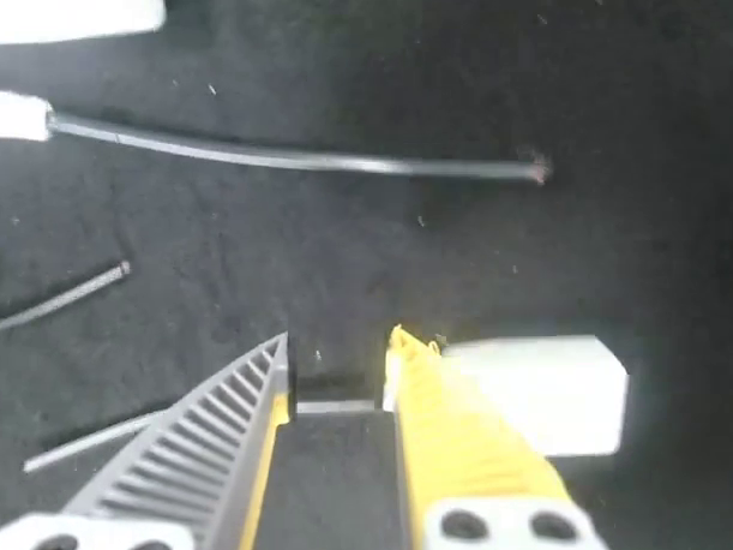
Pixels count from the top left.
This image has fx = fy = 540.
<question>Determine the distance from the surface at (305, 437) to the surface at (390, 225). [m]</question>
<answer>Approximately 0.076 m.</answer>
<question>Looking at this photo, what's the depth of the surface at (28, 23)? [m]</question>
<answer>Approximately 0.122 m.</answer>
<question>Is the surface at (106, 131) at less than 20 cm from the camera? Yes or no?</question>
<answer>Yes.</answer>
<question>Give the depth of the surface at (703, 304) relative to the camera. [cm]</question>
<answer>Approximately 16.7 cm.</answer>
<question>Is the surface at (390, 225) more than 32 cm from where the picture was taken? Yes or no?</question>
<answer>No.</answer>
